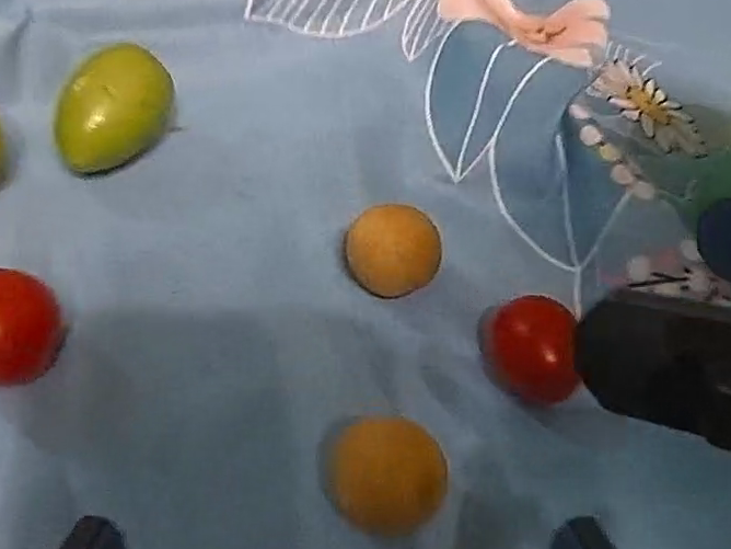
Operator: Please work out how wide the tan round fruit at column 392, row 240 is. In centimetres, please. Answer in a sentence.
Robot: The width of the tan round fruit at column 392, row 240 is 2.7 centimeters.
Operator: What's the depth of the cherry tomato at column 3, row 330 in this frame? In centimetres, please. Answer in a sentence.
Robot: The estimated depth of the cherry tomato at column 3, row 330 from the camera is 13.8 centimeters.
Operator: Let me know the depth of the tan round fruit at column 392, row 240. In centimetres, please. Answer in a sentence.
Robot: From the viewpoint of this photo, the tan round fruit at column 392, row 240 is 17.9 centimeters away.
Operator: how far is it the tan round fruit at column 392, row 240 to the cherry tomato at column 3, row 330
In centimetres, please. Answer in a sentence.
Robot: The real-world distance between the tan round fruit at column 392, row 240 and the cherry tomato at column 3, row 330 is approximately 10.2 centimeters.
